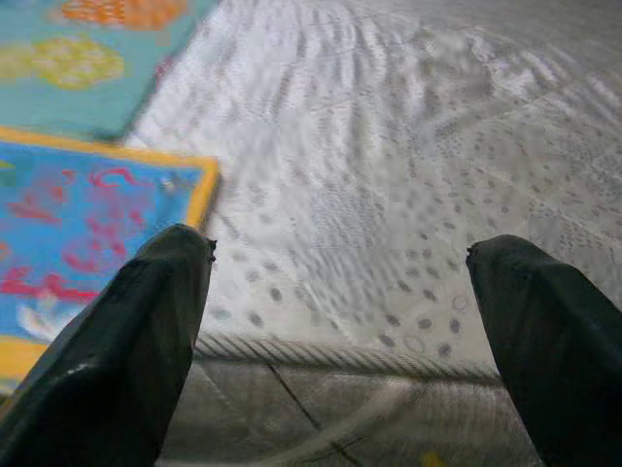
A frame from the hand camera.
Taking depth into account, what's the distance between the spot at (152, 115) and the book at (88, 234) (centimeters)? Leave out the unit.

14.2

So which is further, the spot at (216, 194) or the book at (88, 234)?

spot at (216, 194)

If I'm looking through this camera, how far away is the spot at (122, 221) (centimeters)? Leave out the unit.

21.0

